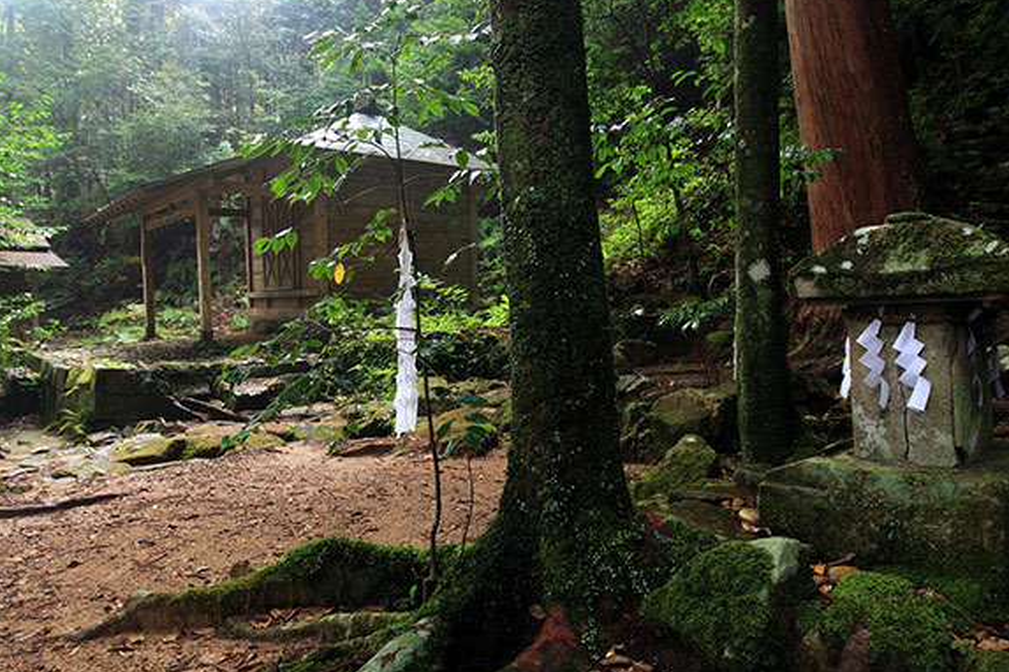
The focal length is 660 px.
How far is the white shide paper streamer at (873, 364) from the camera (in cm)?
263.3
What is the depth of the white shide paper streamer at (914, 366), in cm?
252.7
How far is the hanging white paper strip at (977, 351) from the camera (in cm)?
259.8
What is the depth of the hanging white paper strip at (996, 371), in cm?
276.4
